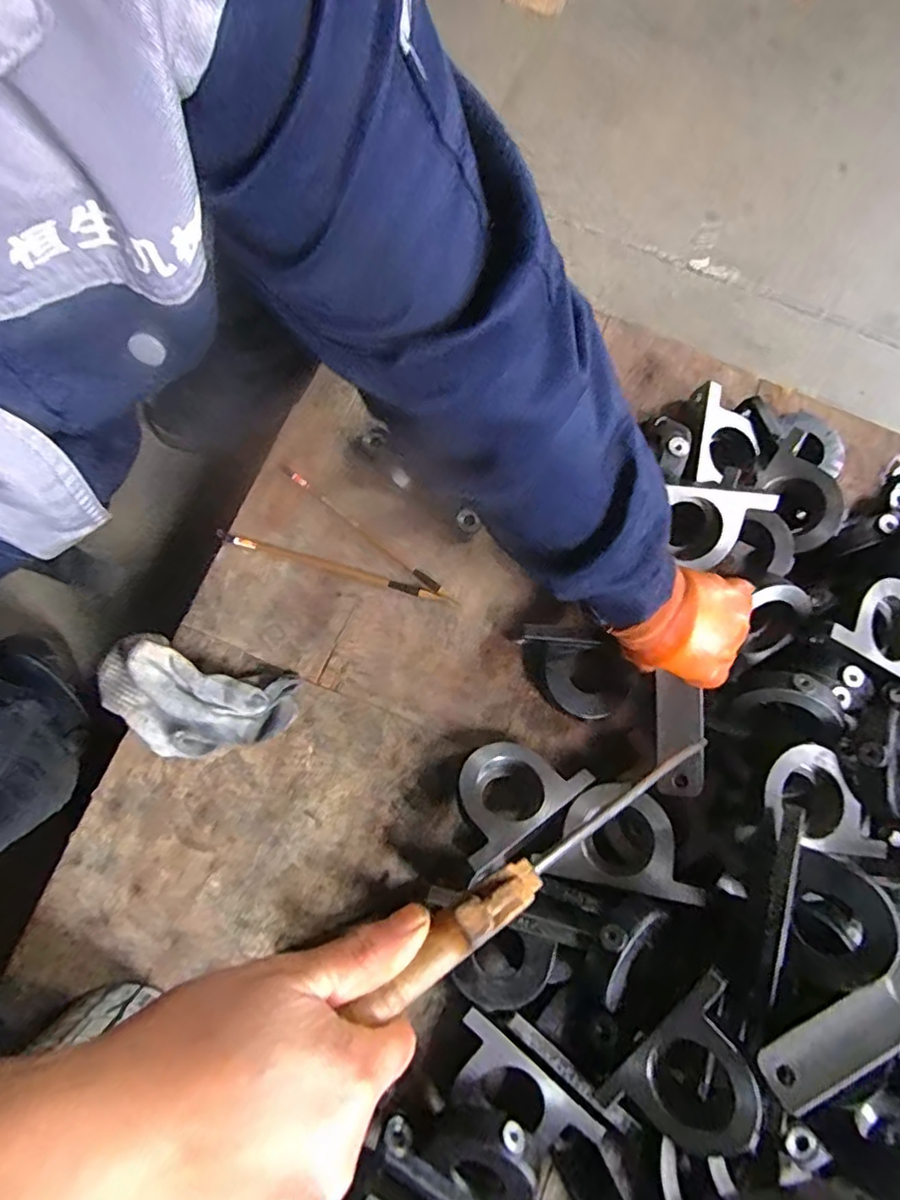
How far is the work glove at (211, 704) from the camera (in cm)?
54.7
